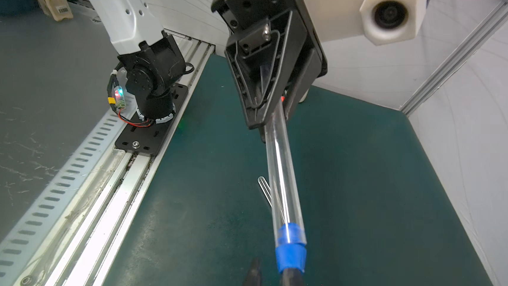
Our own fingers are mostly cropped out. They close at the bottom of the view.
Robot, how far are your fingertips from the blue stopper @ (289,253)? 0.5in.
